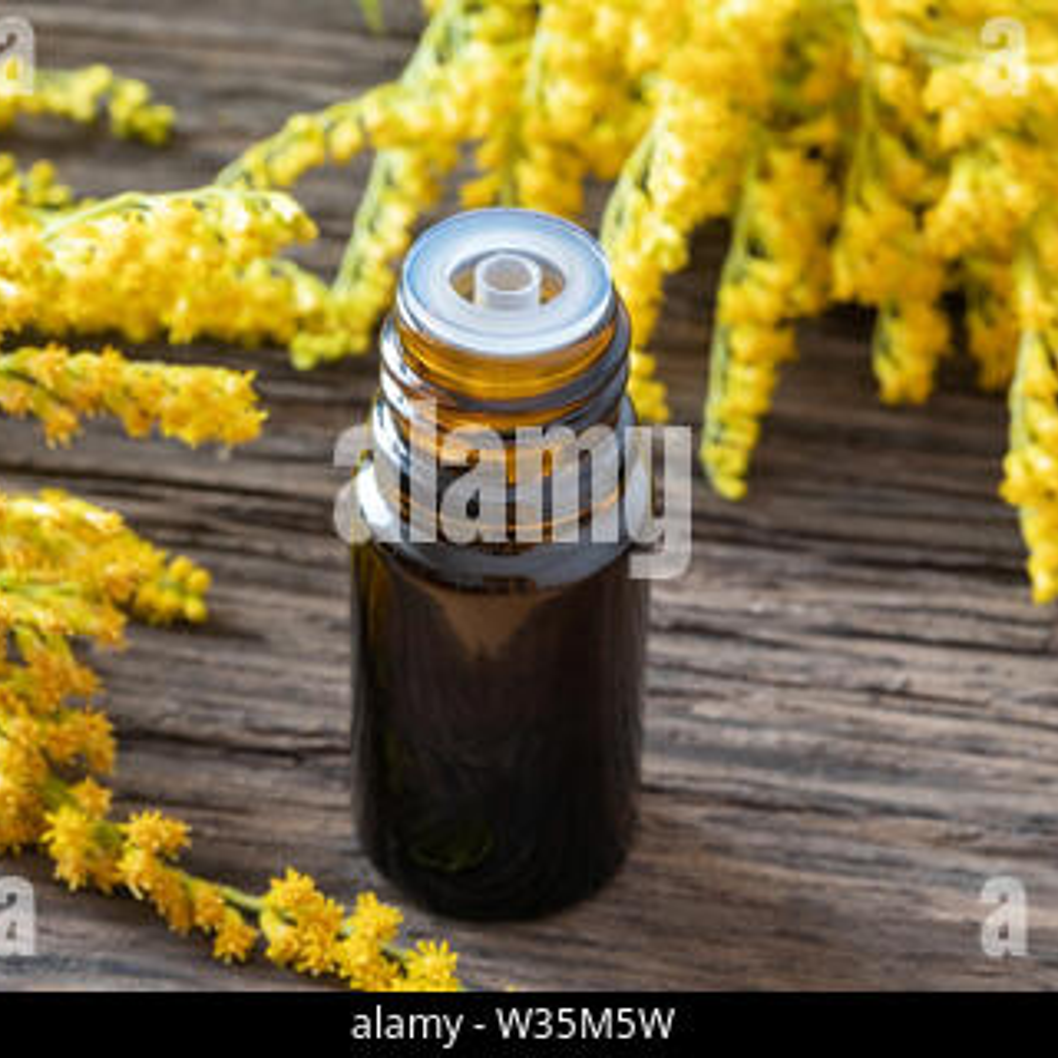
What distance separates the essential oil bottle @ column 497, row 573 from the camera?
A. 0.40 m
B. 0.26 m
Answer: B
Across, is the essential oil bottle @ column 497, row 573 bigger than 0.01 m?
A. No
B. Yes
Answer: B
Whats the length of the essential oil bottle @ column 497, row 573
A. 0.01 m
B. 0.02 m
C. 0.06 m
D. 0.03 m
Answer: C
